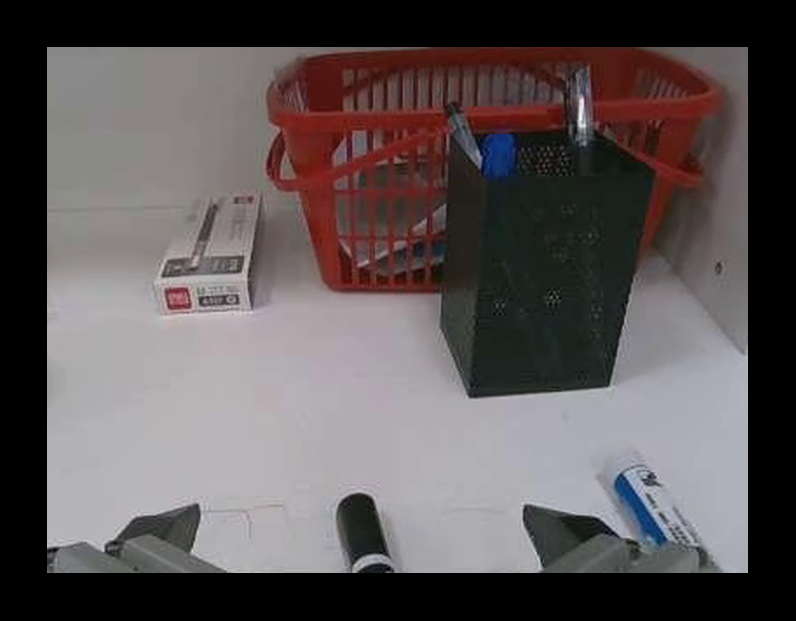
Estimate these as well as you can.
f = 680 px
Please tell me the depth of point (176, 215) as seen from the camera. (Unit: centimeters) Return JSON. {"answer_cm": 54.6}
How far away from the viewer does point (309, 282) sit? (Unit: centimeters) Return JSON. {"answer_cm": 44.2}
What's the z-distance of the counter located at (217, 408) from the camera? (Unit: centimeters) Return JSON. {"answer_cm": 32.7}
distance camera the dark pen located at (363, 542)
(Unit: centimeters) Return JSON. {"answer_cm": 23.7}
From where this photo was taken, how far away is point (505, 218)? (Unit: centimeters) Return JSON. {"answer_cm": 29.2}
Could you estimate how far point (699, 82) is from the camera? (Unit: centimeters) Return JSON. {"answer_cm": 40.4}
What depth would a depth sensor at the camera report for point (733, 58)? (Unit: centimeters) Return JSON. {"answer_cm": 39.0}
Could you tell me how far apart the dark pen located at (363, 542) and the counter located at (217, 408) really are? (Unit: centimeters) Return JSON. {"answer_cm": 12.3}
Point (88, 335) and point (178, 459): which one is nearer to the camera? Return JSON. {"answer": "point (178, 459)"}
